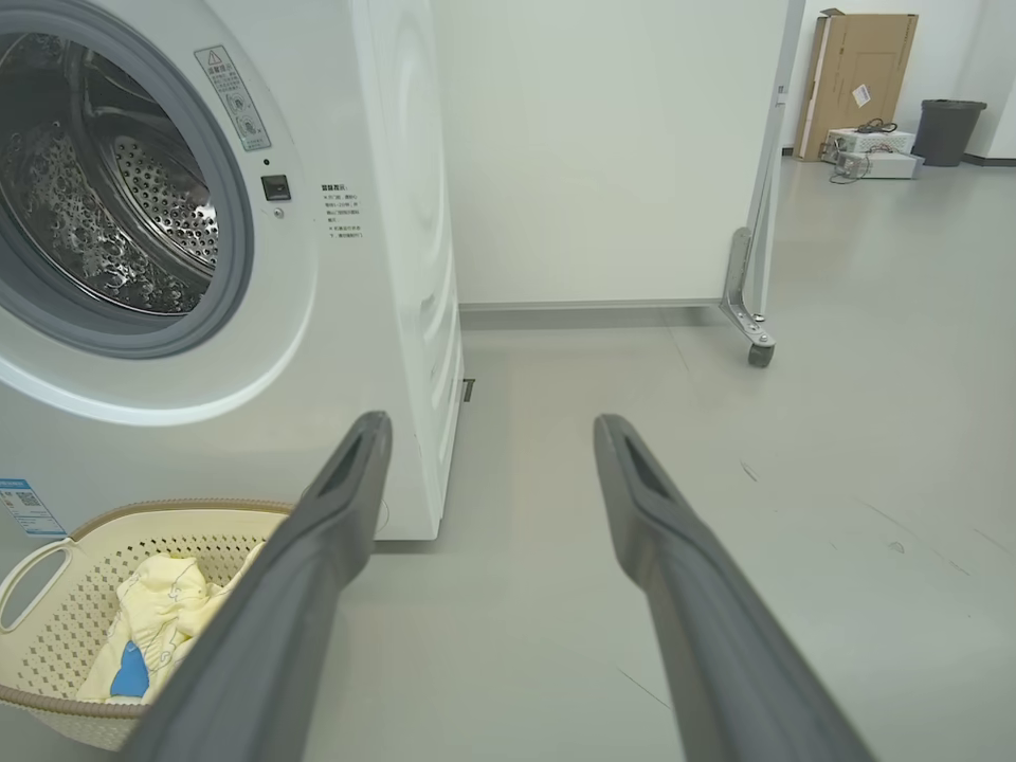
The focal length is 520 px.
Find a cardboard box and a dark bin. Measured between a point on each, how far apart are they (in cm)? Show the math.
Cardboard box: pixel (853, 75), depth ≈ 244.1 cm
Dark bin: pixel (948, 126), depth ≈ 229.2 cm
Gap across the image ≈ 47.0 cm
Depth gap = 244.1 − 229.2 = 14.9 cm
Distance = √(gap across the image² + depth gap²) = √(47.0² + 14.9²) = 49.3 cm
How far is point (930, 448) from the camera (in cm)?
81.6
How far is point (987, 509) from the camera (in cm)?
69.8
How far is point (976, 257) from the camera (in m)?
1.474
